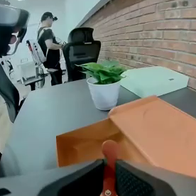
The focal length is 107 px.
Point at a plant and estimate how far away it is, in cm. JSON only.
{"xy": [104, 72], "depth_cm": 31.1}
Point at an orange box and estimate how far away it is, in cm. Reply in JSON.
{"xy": [85, 139], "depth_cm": 23.9}
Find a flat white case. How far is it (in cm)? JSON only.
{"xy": [156, 79], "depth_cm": 46.1}
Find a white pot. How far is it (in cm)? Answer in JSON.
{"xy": [104, 95], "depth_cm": 34.0}
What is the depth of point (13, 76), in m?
2.932
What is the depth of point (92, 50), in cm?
117.7
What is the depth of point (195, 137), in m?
0.163
